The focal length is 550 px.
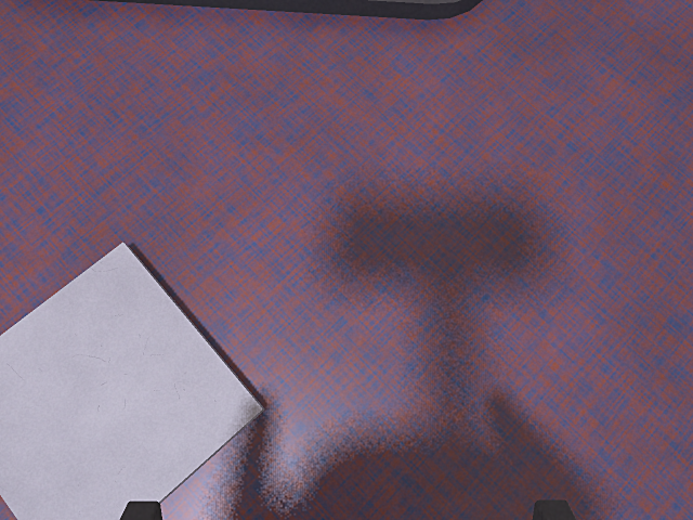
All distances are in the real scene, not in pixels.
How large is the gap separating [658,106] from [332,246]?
6.39 inches

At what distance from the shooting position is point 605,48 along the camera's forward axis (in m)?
0.258

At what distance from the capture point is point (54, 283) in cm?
21.8

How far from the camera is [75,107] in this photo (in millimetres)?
239

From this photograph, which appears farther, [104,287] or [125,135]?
[125,135]

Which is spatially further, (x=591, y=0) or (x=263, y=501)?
(x=591, y=0)

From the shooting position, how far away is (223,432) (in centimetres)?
19.7

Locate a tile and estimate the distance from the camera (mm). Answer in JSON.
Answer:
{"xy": [110, 397], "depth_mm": 198}

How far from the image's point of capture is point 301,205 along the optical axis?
23.1 centimetres

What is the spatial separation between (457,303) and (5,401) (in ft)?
0.560

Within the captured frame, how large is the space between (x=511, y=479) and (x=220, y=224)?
150 millimetres

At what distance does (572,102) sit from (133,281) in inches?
7.99

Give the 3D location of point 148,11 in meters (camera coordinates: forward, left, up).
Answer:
(0.254, 0.091, 0.114)

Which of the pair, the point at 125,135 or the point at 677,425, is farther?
the point at 125,135

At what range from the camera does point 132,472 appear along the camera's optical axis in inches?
7.55

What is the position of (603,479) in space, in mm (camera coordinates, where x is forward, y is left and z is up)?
(206, -96, -82)

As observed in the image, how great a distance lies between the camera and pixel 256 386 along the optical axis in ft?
0.690

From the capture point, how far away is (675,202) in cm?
23.8
